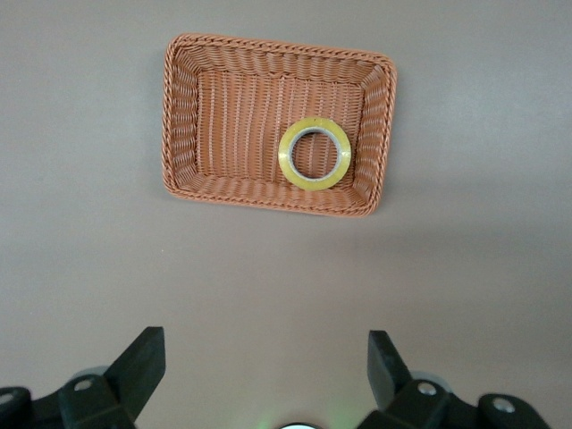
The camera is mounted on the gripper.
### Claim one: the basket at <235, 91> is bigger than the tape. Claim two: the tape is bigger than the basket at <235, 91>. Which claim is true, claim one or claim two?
claim one

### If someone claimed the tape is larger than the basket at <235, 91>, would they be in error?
yes

